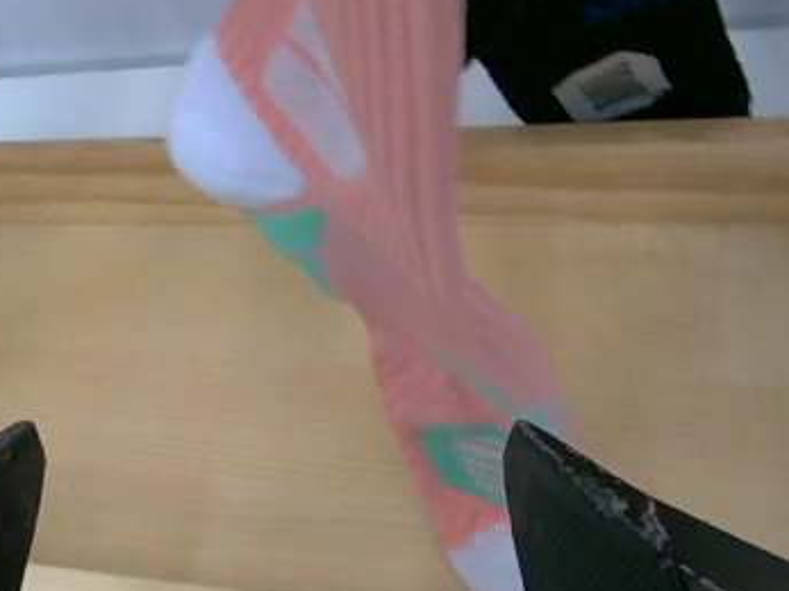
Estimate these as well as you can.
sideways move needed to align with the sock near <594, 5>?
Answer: Right 0.111 metres.
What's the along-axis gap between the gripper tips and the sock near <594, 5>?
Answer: 0.206 metres.
